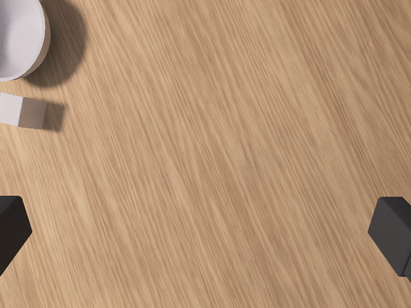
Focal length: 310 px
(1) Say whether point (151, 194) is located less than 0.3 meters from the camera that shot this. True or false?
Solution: True
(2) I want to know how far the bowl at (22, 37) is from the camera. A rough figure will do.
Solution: 0.28 meters
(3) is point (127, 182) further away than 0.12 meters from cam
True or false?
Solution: True
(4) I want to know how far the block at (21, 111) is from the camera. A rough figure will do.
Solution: 0.25 meters
